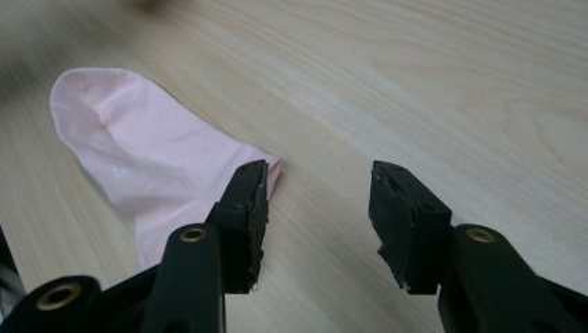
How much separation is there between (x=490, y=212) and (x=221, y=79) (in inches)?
7.03

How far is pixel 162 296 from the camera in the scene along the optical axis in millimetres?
51

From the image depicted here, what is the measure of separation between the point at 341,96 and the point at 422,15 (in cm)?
7.9

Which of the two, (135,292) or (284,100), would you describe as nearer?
(135,292)

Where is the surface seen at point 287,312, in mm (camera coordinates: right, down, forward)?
(-3, 67, 138)

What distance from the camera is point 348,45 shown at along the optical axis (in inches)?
7.80

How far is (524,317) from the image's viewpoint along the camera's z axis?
0.046 m

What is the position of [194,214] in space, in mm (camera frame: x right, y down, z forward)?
(-56, 27, 170)

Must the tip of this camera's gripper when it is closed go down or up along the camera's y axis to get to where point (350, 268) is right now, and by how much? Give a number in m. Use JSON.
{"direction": "down", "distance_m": 0.041}

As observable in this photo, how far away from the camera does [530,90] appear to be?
0.156m

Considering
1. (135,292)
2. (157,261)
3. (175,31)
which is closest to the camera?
(135,292)

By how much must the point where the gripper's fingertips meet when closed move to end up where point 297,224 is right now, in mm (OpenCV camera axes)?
(-7, 23, 42)

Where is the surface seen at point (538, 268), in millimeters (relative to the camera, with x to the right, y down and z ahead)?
(101, 42, 123)

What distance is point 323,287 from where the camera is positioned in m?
0.139

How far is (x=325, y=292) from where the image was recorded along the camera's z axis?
0.452ft

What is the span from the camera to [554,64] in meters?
0.160

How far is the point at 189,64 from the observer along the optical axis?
0.742 ft

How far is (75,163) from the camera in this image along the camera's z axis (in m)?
0.209

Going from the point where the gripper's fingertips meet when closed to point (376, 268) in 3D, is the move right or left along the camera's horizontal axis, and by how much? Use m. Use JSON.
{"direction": "right", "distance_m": 0.029}

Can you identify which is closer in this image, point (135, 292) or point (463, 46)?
point (135, 292)

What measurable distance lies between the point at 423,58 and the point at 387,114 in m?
0.045

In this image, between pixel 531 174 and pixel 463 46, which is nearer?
pixel 531 174

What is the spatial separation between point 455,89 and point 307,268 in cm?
12.6

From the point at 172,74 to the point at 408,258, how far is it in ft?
0.706

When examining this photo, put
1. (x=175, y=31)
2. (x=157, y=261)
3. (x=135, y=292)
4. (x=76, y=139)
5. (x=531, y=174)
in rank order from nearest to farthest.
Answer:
1. (x=135, y=292)
2. (x=531, y=174)
3. (x=157, y=261)
4. (x=76, y=139)
5. (x=175, y=31)

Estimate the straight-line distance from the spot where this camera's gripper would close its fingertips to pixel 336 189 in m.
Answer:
0.048

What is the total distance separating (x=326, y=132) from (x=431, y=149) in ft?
0.185
